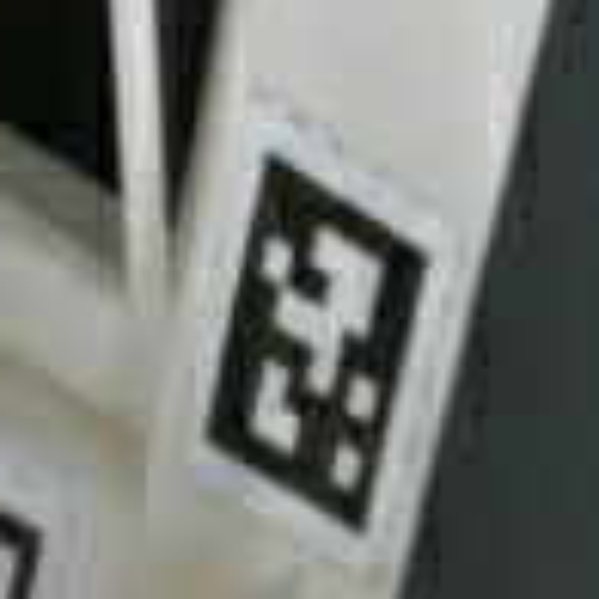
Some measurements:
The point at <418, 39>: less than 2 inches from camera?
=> Nope
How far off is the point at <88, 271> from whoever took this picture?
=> Approx. 4.3 inches
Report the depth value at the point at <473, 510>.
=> Approx. 8.8 inches
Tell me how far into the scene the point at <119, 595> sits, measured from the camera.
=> Approx. 4.2 inches
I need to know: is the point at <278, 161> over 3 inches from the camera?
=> Yep
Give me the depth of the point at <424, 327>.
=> Approx. 4.3 inches
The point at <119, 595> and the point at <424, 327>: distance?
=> Approx. 1.5 inches
